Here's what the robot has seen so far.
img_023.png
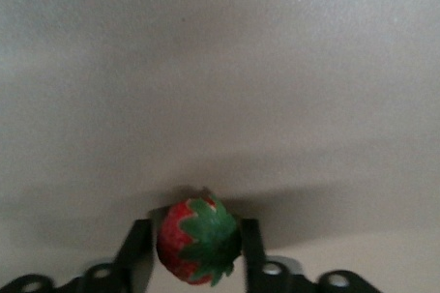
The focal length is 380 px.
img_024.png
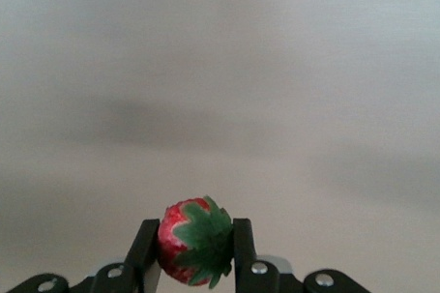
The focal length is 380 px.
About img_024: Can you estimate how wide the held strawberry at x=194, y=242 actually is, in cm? approximately 2.8 centimetres
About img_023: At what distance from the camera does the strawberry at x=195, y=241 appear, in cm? approximately 13.6 centimetres
